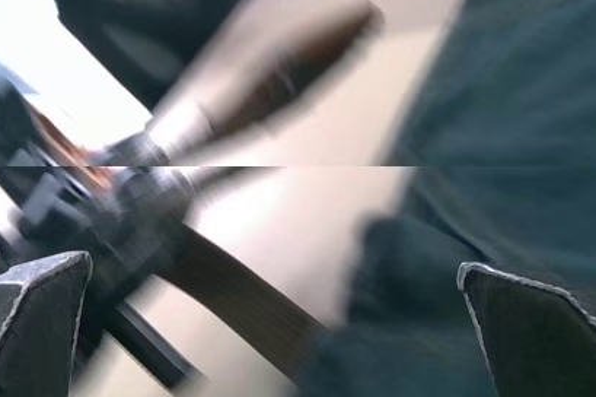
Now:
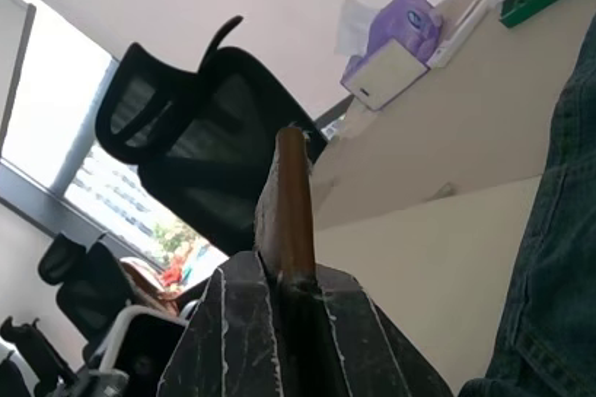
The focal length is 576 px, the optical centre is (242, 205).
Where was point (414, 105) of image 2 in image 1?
out of view
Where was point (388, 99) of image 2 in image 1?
out of view
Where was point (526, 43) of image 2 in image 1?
out of view
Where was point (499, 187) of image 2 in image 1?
[411, 34]
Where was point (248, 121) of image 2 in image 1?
out of view
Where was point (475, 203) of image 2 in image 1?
[387, 49]
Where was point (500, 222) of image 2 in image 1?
[405, 66]
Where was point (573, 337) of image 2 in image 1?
[445, 161]
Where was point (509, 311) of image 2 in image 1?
[396, 141]
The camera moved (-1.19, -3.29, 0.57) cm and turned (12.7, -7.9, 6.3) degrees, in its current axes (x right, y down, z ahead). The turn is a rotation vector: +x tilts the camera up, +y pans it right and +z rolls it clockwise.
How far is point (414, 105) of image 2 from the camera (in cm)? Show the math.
Match in image 1: out of view, so can't triangulate
Depth ≈ 62.8 cm
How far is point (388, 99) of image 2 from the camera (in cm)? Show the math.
Match in image 1: out of view, so can't triangulate
Depth ≈ 69.2 cm
